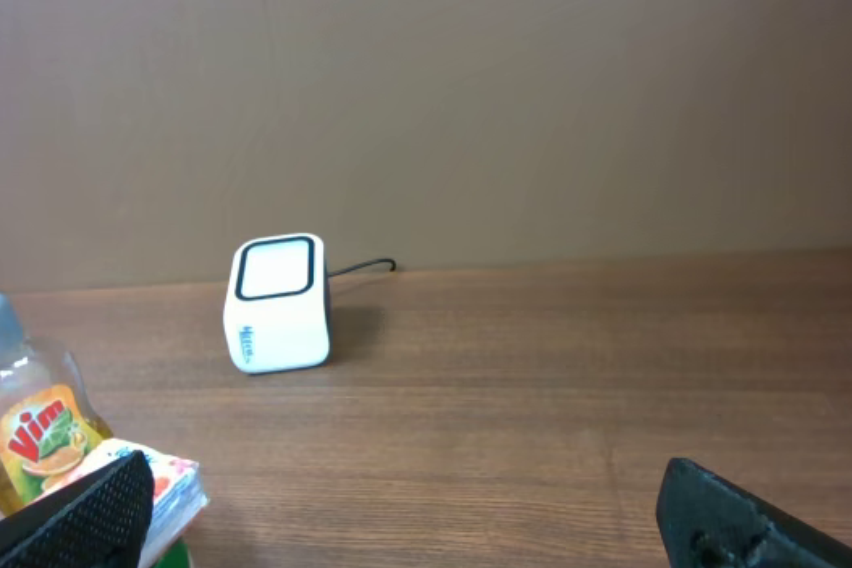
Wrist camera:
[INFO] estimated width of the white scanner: 9.1 cm
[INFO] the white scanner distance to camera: 45.4 cm
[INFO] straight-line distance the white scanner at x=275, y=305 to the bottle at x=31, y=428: 20.7 cm
